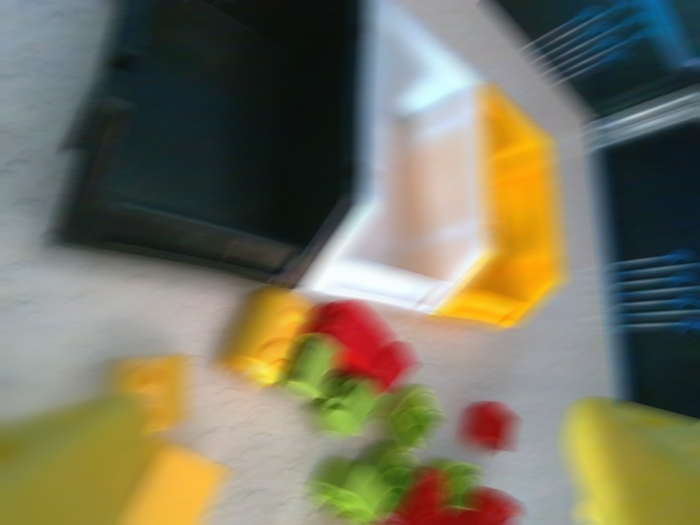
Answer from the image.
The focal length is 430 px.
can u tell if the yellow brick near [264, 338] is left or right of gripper Left.
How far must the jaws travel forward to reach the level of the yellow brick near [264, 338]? 11.3 centimeters.
